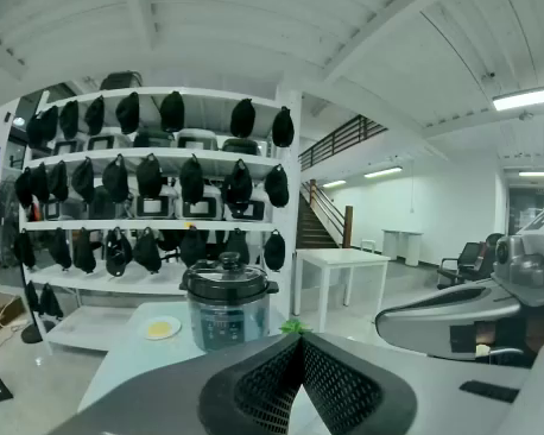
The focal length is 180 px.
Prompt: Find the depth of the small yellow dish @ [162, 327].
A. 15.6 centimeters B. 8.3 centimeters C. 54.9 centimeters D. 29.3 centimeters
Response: C.

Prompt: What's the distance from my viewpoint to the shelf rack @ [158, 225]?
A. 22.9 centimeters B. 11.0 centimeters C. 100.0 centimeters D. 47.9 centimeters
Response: C.

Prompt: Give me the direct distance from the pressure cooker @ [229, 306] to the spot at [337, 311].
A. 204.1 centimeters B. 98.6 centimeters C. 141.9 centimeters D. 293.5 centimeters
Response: A.

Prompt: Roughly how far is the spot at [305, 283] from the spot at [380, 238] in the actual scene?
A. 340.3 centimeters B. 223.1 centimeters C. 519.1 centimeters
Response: A.

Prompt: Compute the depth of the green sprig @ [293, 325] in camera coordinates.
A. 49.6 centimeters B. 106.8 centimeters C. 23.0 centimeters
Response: A.

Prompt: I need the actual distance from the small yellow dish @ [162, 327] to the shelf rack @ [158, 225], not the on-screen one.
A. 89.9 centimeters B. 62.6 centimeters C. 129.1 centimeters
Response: B.

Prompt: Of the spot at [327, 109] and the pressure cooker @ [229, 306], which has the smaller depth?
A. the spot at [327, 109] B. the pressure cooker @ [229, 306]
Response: B.

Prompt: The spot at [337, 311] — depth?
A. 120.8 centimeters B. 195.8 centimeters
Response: B.

